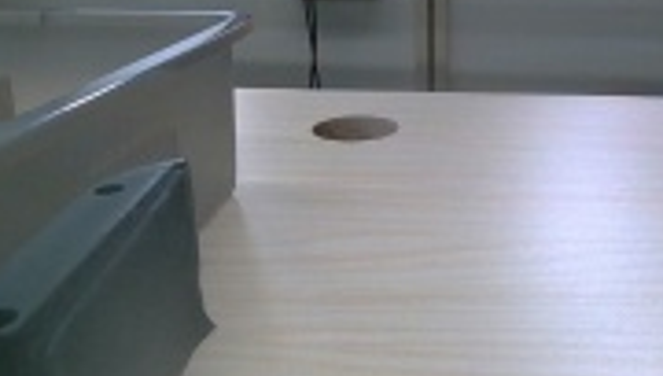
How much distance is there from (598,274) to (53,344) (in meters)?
0.244

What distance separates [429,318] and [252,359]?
0.057m

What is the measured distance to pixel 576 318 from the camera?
25.5cm

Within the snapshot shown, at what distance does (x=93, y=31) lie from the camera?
14.93 inches

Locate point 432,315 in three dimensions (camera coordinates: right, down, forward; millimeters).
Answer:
(34, 42, 264)

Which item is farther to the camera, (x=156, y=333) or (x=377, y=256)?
(x=377, y=256)

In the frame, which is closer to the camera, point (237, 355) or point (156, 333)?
point (156, 333)

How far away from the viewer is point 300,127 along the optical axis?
1.543 feet

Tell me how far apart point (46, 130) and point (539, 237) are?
0.614 feet

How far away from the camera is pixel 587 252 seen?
29.9 cm

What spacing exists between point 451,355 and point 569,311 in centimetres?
4.8

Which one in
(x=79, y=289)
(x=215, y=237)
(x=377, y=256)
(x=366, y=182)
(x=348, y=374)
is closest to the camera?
(x=79, y=289)

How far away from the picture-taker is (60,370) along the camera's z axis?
0.071 metres

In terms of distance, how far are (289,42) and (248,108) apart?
1.019m

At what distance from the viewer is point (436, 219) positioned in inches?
13.24

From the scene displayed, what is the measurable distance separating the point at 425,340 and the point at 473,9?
123.5 cm

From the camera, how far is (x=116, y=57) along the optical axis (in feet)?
1.240

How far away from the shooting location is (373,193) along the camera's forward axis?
0.367 metres

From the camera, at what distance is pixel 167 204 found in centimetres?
9.6

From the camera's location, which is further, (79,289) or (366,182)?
(366,182)

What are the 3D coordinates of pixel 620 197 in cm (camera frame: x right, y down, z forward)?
(13.1, 0.4, 34.8)

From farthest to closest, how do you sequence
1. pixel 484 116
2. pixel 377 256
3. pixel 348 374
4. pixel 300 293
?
pixel 484 116
pixel 377 256
pixel 300 293
pixel 348 374

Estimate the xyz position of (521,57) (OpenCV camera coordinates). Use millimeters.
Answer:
(345, -236, 1408)
